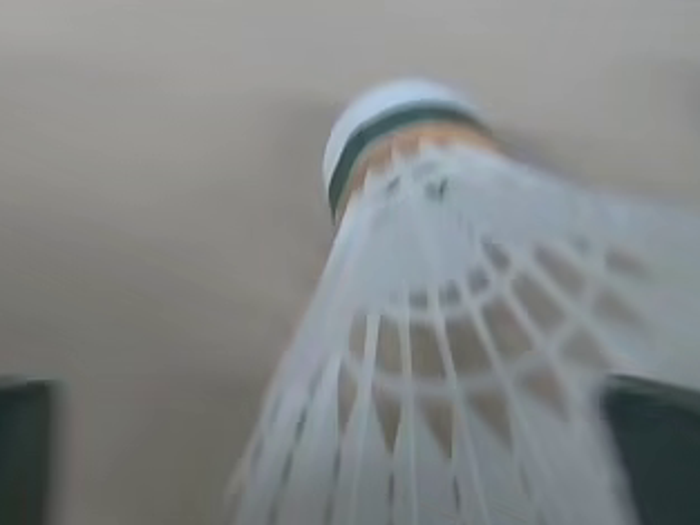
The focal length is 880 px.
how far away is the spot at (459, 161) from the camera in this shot 16 cm
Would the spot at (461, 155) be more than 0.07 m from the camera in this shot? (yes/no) yes
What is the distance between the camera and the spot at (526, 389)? 13 cm
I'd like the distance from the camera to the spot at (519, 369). 13 cm
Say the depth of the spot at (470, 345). 14 cm
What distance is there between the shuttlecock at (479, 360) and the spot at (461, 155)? 4 cm
